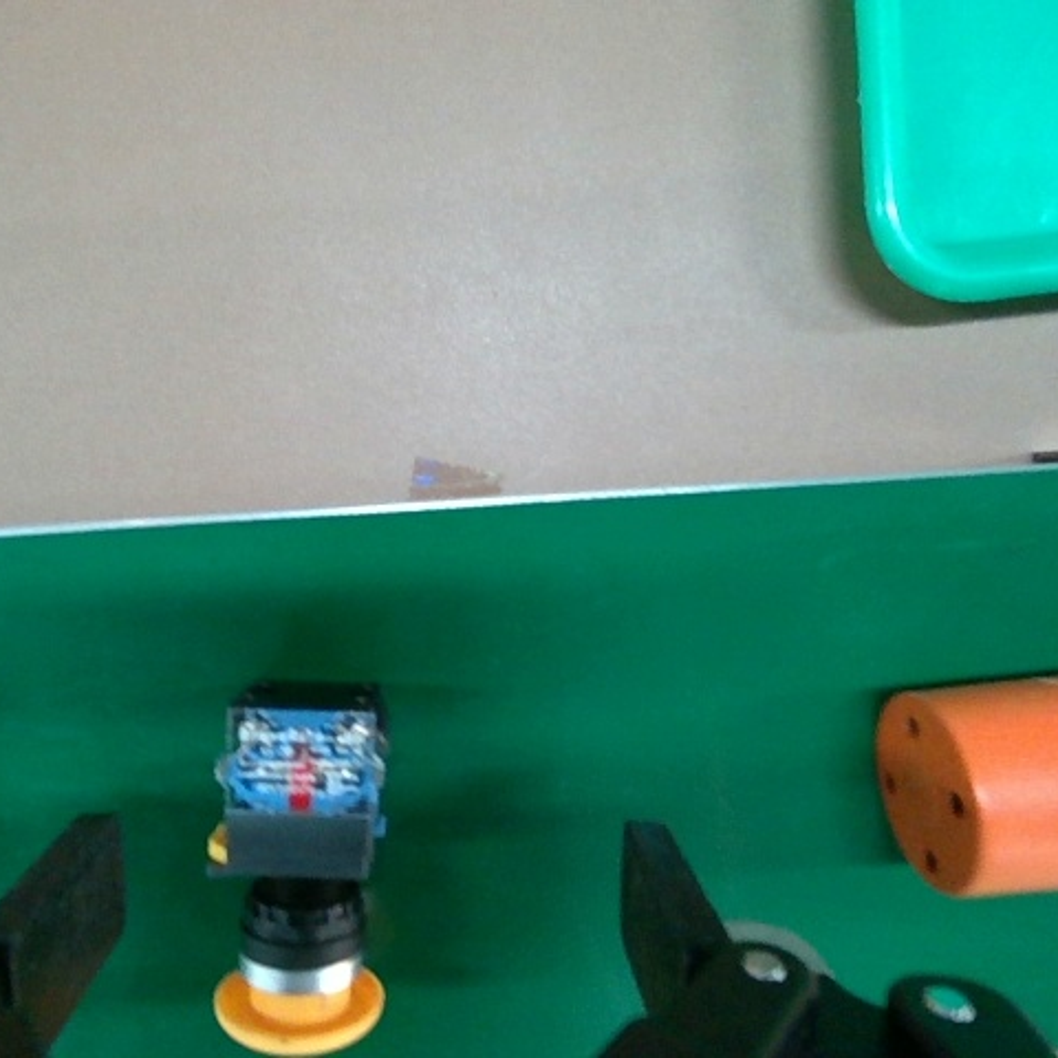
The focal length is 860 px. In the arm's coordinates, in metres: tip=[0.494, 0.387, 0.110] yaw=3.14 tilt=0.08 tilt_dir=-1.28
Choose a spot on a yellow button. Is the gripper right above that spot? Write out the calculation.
Yellow button: pixel (296, 882)
Going straight down, the gripper lands at: (386, 806)
Error right in the image ≈ -0.020 m
Error up in the image ≈ -0.018 m
Image right, in the arm's axes = (cos(yaw), sin(yaw)) = (cos(3.14), sin(3.14)) = (-1.000, 0.002)
Image up, in the arm's axes = (-sin(yaw), cos(yaw)) = (-0.002, -1.000)
Move = error right × image right + error up × image up = -0.020 × (-1.000, 0.002) + (-0.018) × (-0.002, -1.000) = (0.020, 0.018) m
Goal = tip + move = (0.494, 0.387) + (0.020, 0.018) = (0.514, 0.405) m
Distance to move = √(0.020² + 0.018²) = 0.027 m
Lined up (within 0.02 m)? 0.027 ≥ 0.02, so no
